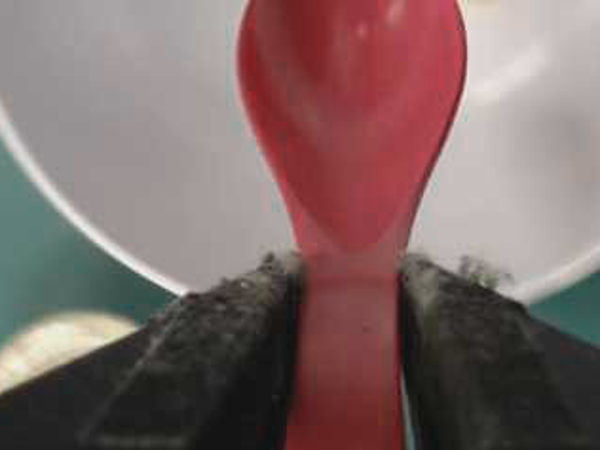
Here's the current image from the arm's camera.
**How far does pixel (382, 287) sit from pixel (578, 35) in cm?**
roughly 9.5 centimeters

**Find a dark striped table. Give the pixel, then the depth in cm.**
not found

**Where in the image can you see the spoon?**
(350, 97)

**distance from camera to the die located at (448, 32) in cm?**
no die in view

